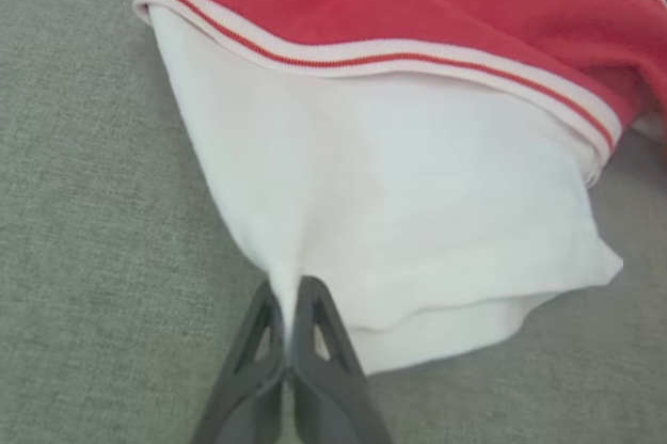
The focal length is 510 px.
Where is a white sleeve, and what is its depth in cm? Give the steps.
Location: (390, 205)
Endpoints: (204, 173), (612, 277)
Span in the image = √((612 - 204)² + (277 - 173)²) = 421 px
Physical span ≈ 12.6 cm
Distance from the camera = focal length · physical span / span in the image = 510 · 12.6 / 421 = 15.3 cm
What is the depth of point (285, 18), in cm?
17.5
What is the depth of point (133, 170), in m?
0.156
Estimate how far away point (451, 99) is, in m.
0.166
